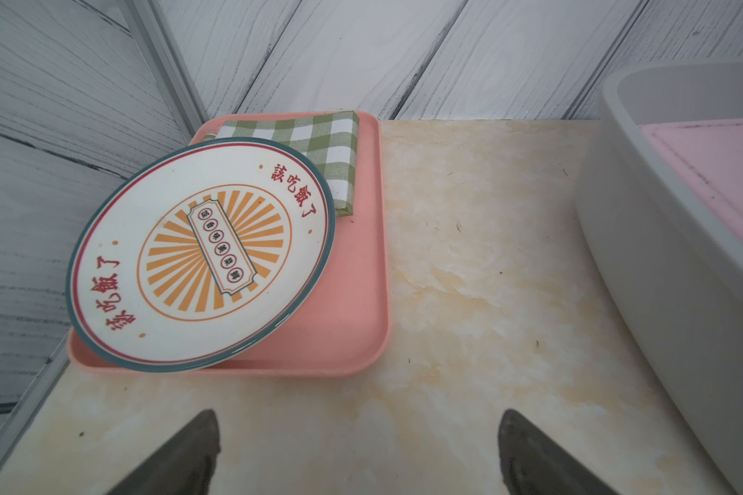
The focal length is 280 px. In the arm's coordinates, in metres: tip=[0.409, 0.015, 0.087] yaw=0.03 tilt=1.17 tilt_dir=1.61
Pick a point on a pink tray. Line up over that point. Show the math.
Pink tray: pixel (355, 318)
Where the gripper would land: (352, 452)
Offset right in the image ≈ 0.004 m
Offset up in the image ≈ 0.074 m
Image right, in the arm's axes = (cos(yaw), sin(yaw)) = (cos(0.03), sin(0.03)) = (1.000, 0.030)
Image up, in the arm's axes = (-sin(yaw), cos(yaw)) = (-0.030, 1.000)
Move = offset right · image right + offset up · image up = 0.004 · (1.000, 0.030) + 0.074 · (-0.030, 1.000) = (0.002, 0.074) m
Target = tip + move = (0.409, 0.015) + (0.002, 0.074) = (0.411, 0.089) m
Length of the move = √(0.002² + 0.074²) = 0.074 m
Already lined up (within 0.02 m)? 0.074 ≥ 0.02, so no
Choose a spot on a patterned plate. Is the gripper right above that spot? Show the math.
Patterned plate: pixel (198, 252)
Where the gripper would land: (352, 452)
Offset right in the image ≈ -0.121 m
Offset up in the image ≈ 0.127 m
Image right, in the arm's axes = (cos(yaw), sin(yaw)) = (cos(0.03), sin(0.03)) = (1.000, 0.030)
Image up, in the arm's axes = (-sin(yaw), cos(yaw)) = (-0.030, 1.000)
Move = offset right · image right + offset up · image up = -0.121 · (1.000, 0.030) + 0.127 · (-0.030, 1.000) = (-0.125, 0.123) m
Target = tip + move = (0.409, 0.015) + (-0.125, 0.123) = (0.284, 0.138) m
Length of the move = √((-0.125)² + 0.123²) = 0.175 m
Lined up (within 0.02 m)? 0.175 ≥ 0.02, so no
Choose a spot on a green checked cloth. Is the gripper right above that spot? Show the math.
Green checked cloth: pixel (320, 144)
Where the gripper would land: (352, 452)
Offset right in the image ≈ -0.028 m
Offset up in the image ≈ 0.257 m
Image right, in the arm's axes = (cos(yaw), sin(yaw)) = (cos(0.03), sin(0.03)) = (1.000, 0.030)
Image up, in the arm's axes = (-sin(yaw), cos(yaw)) = (-0.030, 1.000)
Move = offset right · image right + offset up · image up = -0.028 · (1.000, 0.030) + 0.257 · (-0.030, 1.000) = (-0.036, 0.256) m
Target = tip + move = (0.409, 0.015) + (-0.036, 0.256) = (0.373, 0.271) m
Length of the move = √((-0.036)² + 0.256²) = 0.259 m
Lined up (within 0.02 m)? 0.259 ≥ 0.02, so no
